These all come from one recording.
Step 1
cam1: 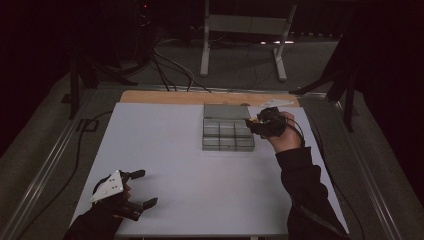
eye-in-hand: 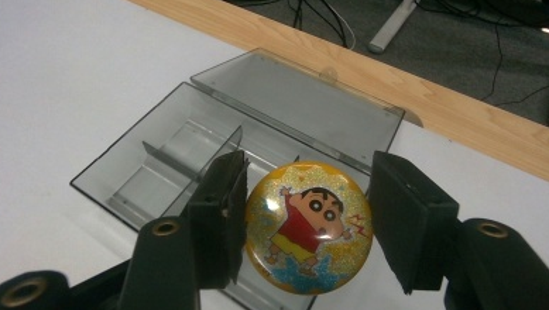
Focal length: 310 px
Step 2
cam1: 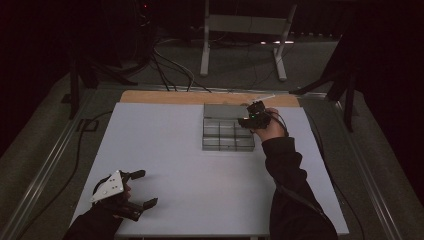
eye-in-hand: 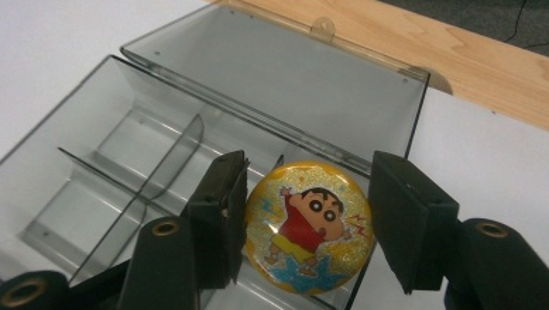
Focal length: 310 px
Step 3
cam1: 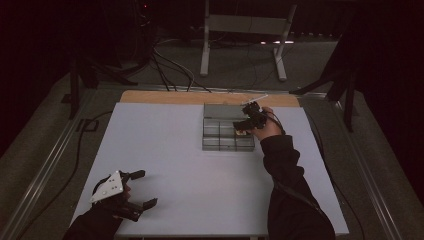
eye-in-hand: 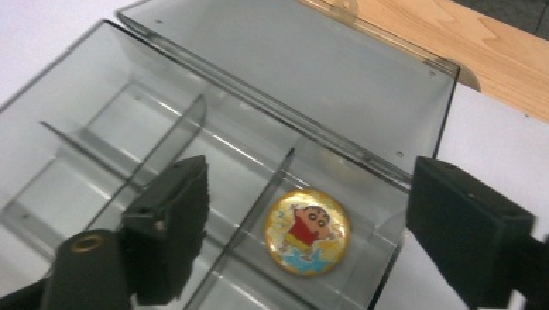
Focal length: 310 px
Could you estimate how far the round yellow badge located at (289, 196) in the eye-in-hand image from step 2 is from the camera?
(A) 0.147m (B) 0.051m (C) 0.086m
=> (C)
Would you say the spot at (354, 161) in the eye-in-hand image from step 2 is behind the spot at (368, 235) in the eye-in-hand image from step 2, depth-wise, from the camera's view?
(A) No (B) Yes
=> (B)
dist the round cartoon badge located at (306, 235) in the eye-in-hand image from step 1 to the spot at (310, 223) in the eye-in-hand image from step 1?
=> 0.003m.
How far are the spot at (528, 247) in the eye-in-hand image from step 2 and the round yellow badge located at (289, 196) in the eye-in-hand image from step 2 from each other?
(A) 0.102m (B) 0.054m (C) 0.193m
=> (B)
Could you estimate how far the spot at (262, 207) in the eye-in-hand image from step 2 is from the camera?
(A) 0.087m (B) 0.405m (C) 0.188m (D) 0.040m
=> (A)
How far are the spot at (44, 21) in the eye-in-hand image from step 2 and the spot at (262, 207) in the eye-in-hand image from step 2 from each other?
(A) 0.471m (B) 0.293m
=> (B)
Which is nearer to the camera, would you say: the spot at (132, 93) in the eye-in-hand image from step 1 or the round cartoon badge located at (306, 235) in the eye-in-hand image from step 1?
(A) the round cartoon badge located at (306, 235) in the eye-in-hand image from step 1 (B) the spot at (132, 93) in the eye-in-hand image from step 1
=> (A)
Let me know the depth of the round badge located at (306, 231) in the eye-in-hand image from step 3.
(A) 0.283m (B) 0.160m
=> (B)
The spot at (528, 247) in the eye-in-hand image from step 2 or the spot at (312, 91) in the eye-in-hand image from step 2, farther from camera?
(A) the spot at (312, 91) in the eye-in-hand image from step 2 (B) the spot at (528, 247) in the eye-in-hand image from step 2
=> (A)
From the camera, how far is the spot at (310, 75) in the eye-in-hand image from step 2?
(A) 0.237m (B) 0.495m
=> (A)
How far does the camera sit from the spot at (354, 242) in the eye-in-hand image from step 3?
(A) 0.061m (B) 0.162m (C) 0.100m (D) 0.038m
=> (B)
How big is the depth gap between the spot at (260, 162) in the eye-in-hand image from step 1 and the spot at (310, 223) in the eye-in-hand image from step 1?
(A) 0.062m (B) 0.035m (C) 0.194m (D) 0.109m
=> (C)
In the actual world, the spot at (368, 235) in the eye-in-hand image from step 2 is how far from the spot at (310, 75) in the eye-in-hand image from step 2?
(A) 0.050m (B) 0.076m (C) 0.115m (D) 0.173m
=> (D)
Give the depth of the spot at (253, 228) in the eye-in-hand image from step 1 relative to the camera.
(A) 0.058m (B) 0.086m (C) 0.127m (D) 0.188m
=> (B)
